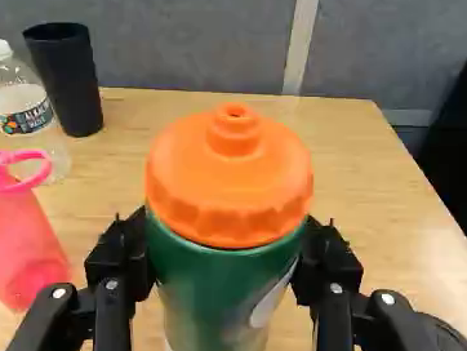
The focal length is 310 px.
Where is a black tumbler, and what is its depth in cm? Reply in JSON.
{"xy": [58, 45], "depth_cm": 42.3}
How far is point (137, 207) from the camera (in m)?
0.409
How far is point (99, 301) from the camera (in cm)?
11.7
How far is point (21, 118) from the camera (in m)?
0.359
